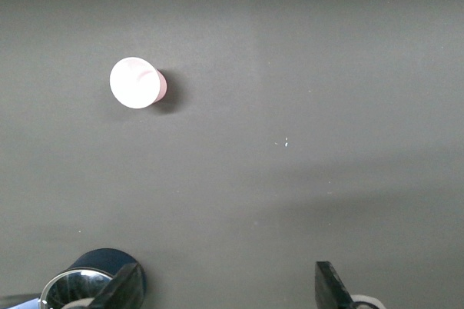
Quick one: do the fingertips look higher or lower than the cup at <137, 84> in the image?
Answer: The fingertips are lower in the image.
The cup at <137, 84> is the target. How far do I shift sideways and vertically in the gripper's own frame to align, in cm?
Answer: It's 16.1 centimetres to the left and 16.6 centimetres up in the gripper's frame.
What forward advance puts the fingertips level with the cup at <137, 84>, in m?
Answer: 0.307 metres in the pointing direction.
